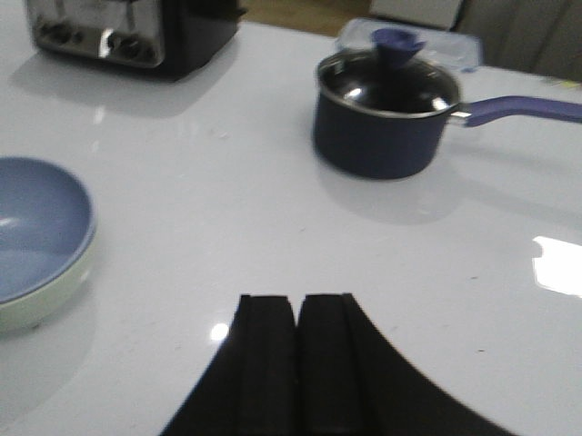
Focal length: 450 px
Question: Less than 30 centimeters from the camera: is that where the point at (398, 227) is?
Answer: No.

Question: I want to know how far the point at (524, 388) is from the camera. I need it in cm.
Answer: Approx. 34.5 centimeters.

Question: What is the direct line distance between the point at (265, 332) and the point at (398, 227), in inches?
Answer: Approx. 15.7 inches.

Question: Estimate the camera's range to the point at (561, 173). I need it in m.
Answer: Approx. 0.576 meters.

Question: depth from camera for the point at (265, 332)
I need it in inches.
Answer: Approx. 3.8 inches.

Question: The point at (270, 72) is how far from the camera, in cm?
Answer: Approx. 74.2 centimeters.

